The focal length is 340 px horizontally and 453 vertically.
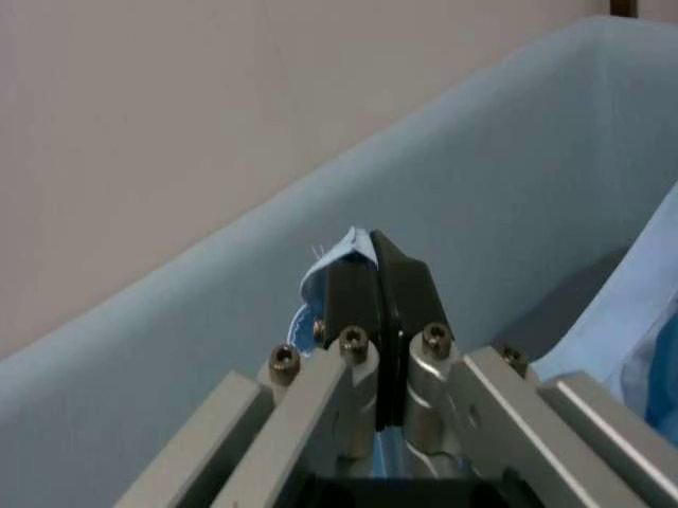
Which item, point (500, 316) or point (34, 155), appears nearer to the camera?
point (34, 155)

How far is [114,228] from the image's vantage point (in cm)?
54.4

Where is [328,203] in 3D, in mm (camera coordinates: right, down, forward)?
(-12, -63, 552)

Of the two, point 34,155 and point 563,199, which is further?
point 563,199

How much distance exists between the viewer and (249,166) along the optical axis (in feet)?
1.94

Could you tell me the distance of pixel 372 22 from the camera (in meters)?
0.61

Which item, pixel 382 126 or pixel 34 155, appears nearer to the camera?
pixel 34 155

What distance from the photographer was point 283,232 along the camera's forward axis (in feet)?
1.77

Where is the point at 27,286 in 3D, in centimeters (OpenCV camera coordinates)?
(-47.5, 3.4, 52.3)

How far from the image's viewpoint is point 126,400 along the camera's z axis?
0.51 m

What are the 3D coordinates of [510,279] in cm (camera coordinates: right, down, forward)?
(34.6, 3.5, 68.0)

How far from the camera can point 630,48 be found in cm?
59.8

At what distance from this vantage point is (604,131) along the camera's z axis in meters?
0.65

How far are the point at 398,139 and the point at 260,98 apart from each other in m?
0.24

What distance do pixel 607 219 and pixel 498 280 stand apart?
0.26 metres

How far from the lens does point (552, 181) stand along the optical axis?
657 mm

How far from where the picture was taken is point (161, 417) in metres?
0.53

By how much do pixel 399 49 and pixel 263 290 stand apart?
0.41m

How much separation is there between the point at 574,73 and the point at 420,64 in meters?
0.28

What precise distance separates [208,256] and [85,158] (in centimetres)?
21.2

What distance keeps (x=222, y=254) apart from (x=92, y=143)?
22.9 centimetres
